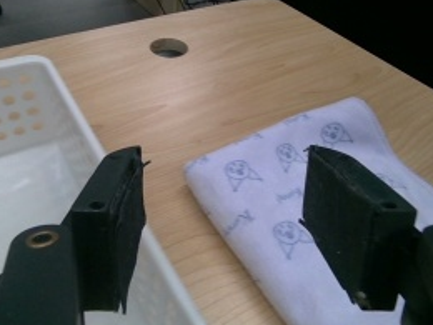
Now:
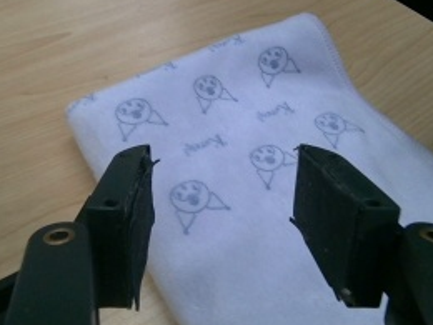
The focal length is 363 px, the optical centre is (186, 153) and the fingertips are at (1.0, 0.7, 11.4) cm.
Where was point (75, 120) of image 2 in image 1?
[194, 175]
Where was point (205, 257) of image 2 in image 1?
[307, 275]
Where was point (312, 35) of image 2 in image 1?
[361, 114]
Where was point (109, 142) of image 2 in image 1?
[222, 192]
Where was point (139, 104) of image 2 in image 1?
[241, 164]
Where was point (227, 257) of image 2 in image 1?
[320, 274]
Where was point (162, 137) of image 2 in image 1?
[260, 189]
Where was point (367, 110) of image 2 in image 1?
[405, 171]
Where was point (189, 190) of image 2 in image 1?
[285, 228]
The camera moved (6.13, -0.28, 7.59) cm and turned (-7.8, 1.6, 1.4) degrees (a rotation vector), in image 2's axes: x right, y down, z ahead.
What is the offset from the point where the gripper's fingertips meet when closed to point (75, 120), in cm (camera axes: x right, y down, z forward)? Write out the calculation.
Same point in image 1: (194, 175)
Lens distortion: small
Corrected for the turn = (194, 175) rotated by (7.8, -1.6, -1.4) degrees = (184, 125)
Disparity in x = 184 - 75 = 109 px
Pixels from centre = 184 - 186 = -2 px
Depth = (focal length * move right - pixels from centre * move ahead) / disparity = (363 * 6.13 - (-2) * 7.59) / 109 = (2225.19 - (-15.18)) / 109 = 2240.37 / 109 = 20.6 cm
Right of the camera = (x - centre x) * depth / focal length = (75 - 186) * 20.6 / 363 = -6.3 cm
Down from the camera = (y - centre y) * depth / focal length = (120 - 153) * 20.6 / 363 = -1.9 cm
Offset = (right, down, depth) - fingertips = (-6.3, -1.9, 20.6) - (1.0, 0.7, 11.4) = (-7.3, -2.6, 9.2) cm
Is that point where the fingertips would close? no
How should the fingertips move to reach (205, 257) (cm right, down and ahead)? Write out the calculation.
Same point in image 1: (307, 275)
Lens distortion: small
Corrected for the turn = (307, 275) rotated by (7.8, -1.6, -1.4) degrees = (294, 219)
Disparity in x = 294 - 205 = 89 px
Pixels from centre = 294 - 186 = 108 px
Depth = (focal length * move right - pixels from centre * move ahead) / disparity = (363 * 6.13 - 108 * 7.59) / 89 = (2225.19 - 819.72) / 89 = 1405.47 / 89 = 15.8 cm
Right of the camera = (x - centre x) * depth / focal length = (205 - 186) * 15.8 / 363 = 0.8 cm
Down from the camera = (y - centre y) * depth / focal length = (257 - 153) * 15.8 / 363 = 4.5 cm
Offset = (right, down, depth) - fingertips = (0.8, 4.5, 15.8) - (1.0, 0.7, 11.4) = (-0.2, 3.8, 4.4) cm
Is that point where the fingertips would close? no
